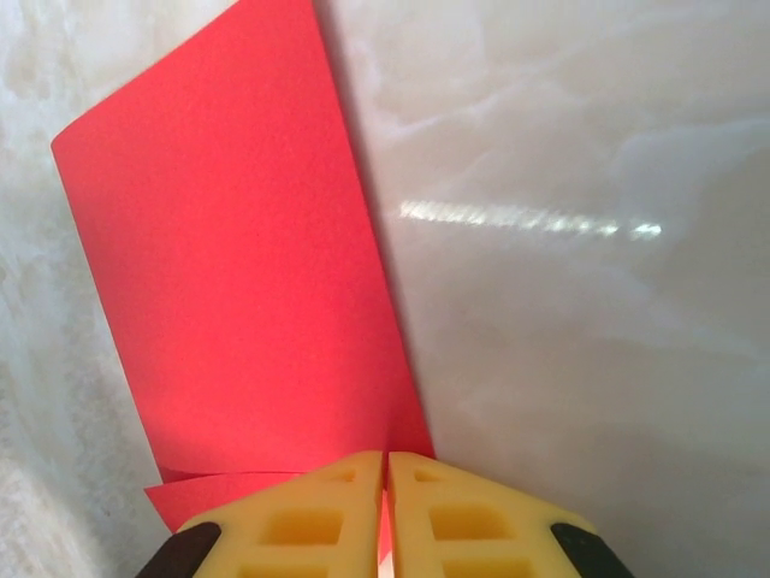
Per the wrist feed, pointing the jaws at the red paper at <209, 177> needs a move up.
For the fingers to line up with the red paper at <209, 177>, the hand should shift 41 mm to the left.
Depth-wise, along the approach, the red paper at <209, 177> lies in front of the fingers by 41 mm.
